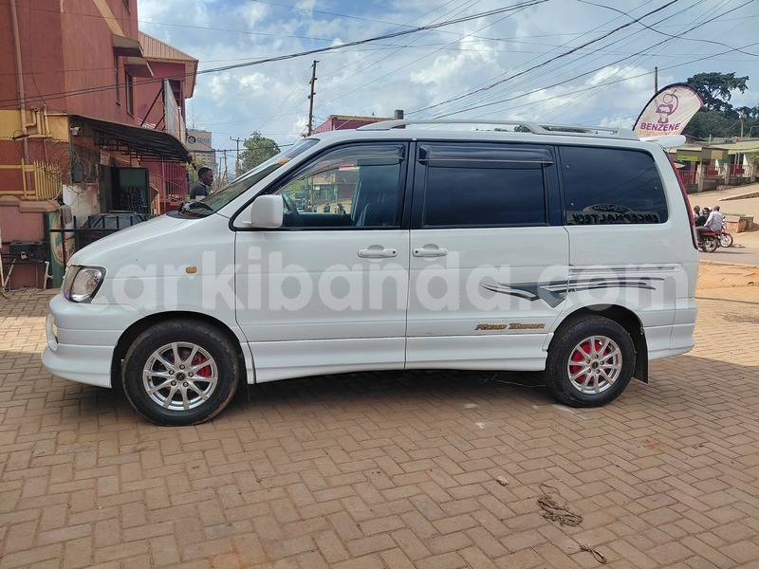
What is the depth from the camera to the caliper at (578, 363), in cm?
384.1
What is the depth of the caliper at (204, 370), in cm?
336.5
